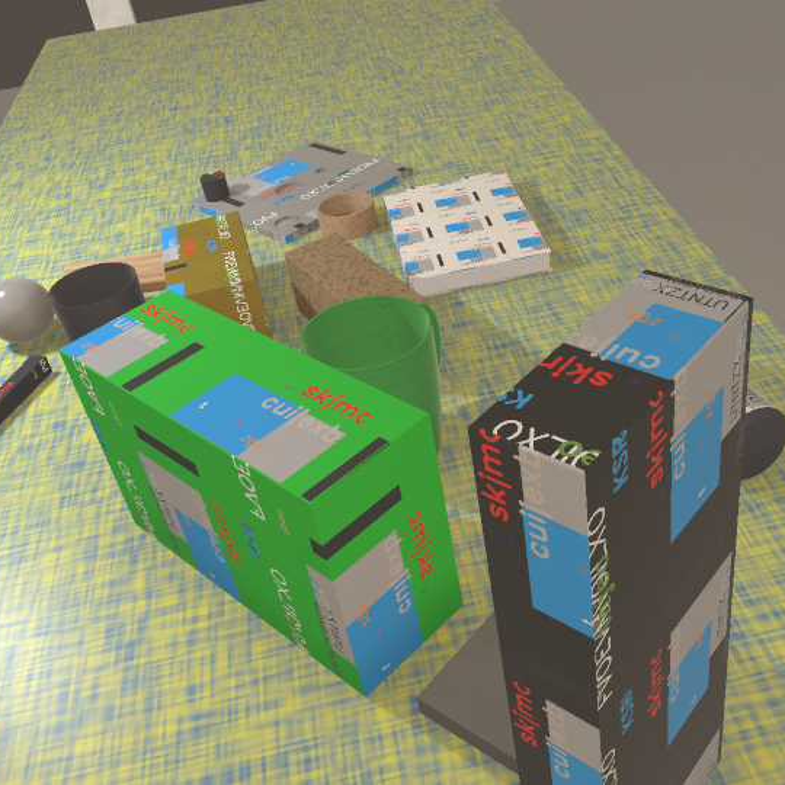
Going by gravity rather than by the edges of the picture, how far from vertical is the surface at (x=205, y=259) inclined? 90°
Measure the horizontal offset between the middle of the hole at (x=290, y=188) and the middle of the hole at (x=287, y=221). 7.8 cm
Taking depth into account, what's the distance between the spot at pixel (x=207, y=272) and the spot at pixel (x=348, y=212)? 21.7 cm
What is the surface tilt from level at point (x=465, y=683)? 0°
